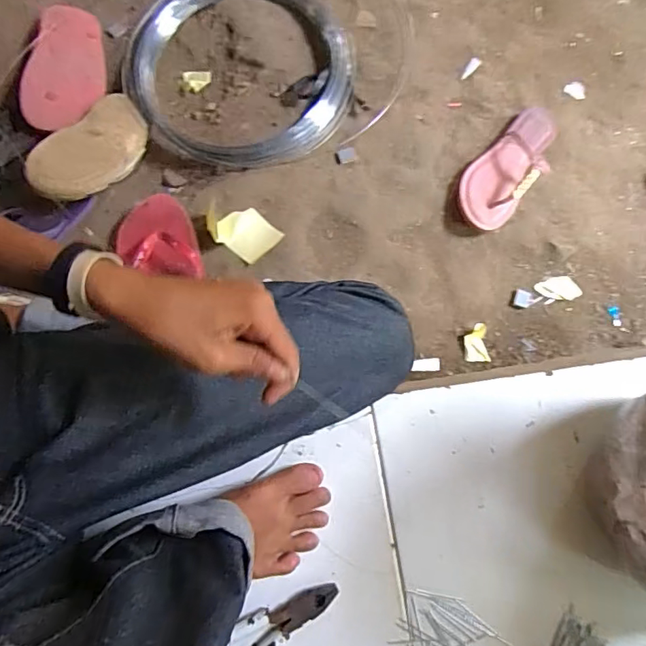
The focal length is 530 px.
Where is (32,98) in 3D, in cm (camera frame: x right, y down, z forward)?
(-42.9, -33.2, 77.6)

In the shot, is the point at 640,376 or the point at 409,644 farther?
the point at 640,376

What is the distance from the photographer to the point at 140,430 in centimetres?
44.8

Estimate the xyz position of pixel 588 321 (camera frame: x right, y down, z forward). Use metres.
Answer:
(0.378, -0.001, 0.748)

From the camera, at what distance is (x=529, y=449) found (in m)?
0.592

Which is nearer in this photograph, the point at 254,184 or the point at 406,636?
the point at 406,636

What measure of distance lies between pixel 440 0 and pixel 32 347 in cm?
82.8

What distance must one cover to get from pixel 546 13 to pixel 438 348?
612mm

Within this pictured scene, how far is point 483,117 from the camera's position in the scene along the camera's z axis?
0.817 meters

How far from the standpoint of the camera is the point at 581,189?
785 mm

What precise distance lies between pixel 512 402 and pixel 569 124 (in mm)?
477

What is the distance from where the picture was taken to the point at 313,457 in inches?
22.74

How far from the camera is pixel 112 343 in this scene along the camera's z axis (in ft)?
1.588

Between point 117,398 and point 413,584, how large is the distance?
353 millimetres

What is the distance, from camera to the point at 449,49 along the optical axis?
85.0 centimetres

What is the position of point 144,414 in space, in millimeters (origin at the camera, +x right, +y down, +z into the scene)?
(-155, 80, 457)

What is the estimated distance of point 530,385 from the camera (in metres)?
0.616

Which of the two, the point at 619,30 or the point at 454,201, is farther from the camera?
the point at 619,30

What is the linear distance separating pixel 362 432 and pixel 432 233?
32.9 cm

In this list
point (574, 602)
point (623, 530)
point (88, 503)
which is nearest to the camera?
point (88, 503)

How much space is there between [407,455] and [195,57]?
733mm

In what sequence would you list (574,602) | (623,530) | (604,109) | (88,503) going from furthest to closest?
(604,109), (574,602), (623,530), (88,503)

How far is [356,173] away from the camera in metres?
0.789
